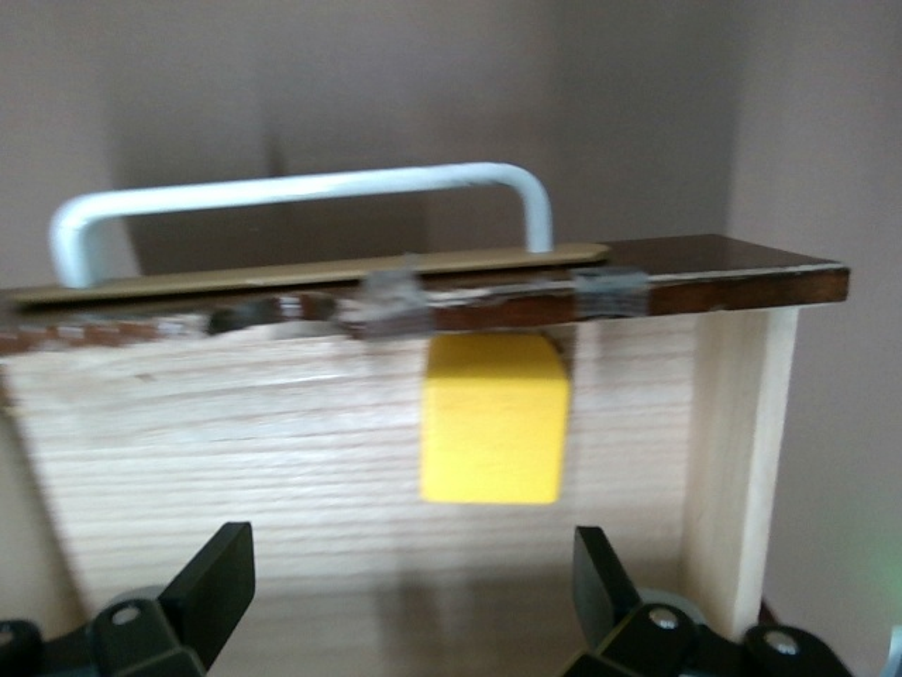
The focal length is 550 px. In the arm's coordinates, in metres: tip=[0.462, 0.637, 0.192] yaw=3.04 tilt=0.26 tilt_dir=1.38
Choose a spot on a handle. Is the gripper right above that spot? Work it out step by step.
Handle: pixel (76, 260)
Where the gripper would land: (424, 476)
Offset right in the picture ≈ -0.117 m
Offset up in the picture ≈ 0.075 m
Picture right, in the arm's axes = (cos(yaw), sin(yaw)) = (cos(3.04), sin(3.04)) = (-0.995, 0.101)
Picture up, in the arm's axes = (-sin(yaw), cos(yaw)) = (-0.101, -0.995)
Move = offset right · picture right + offset up · picture up = -0.117 · (-0.995, 0.101) + 0.075 · (-0.101, -0.995) = (0.109, -0.086) m
New position = tip + move = (0.462, 0.637) + (0.109, -0.086) = (0.571, 0.551) m
Length of the move = √(0.109² + (-0.086)²) = 0.139 m
Lined up (within 0.02 m)? 0.139 ≥ 0.02, so no
